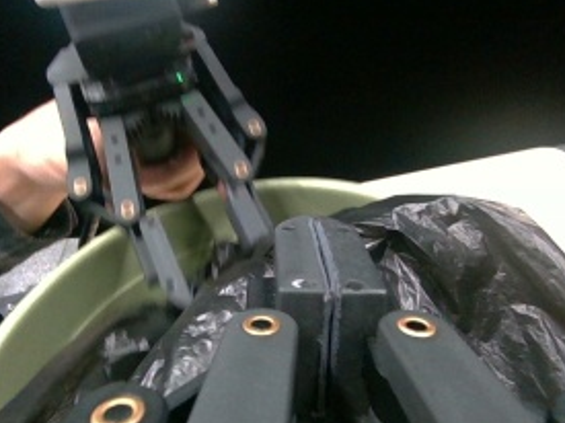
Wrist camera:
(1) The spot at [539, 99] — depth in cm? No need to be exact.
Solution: 130 cm
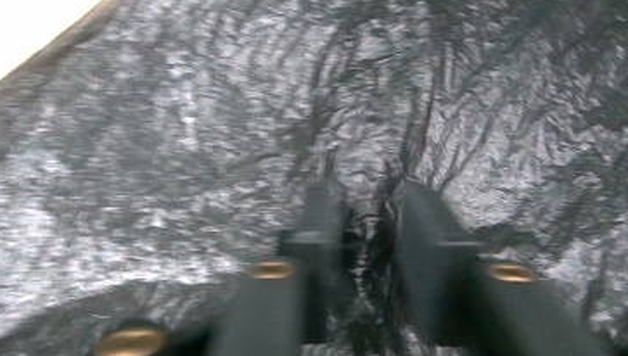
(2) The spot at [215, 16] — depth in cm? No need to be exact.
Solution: 16 cm
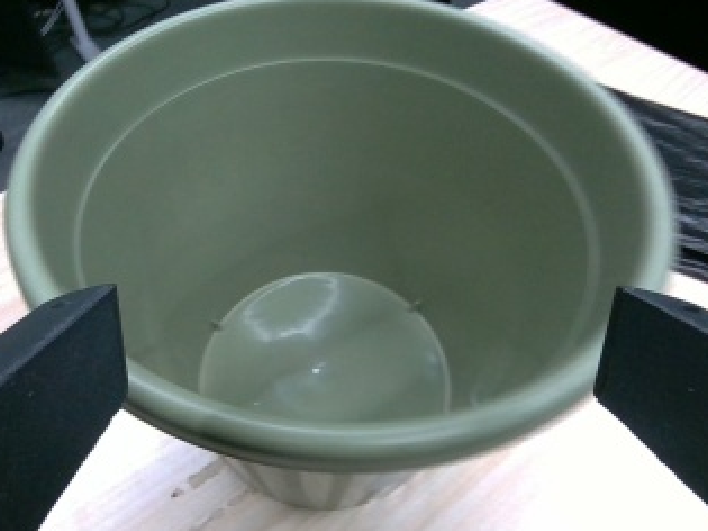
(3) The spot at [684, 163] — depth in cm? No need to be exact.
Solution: 48 cm
